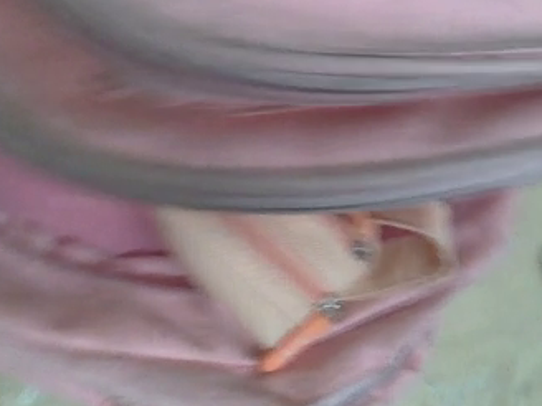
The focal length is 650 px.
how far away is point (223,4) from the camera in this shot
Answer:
133 mm
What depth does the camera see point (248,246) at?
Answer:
218 mm
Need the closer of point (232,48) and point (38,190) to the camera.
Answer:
Point (232,48)
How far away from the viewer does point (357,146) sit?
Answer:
143 mm
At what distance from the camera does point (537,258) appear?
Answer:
438 mm
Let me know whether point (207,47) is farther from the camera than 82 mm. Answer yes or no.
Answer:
Yes
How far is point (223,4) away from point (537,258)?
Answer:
369 mm
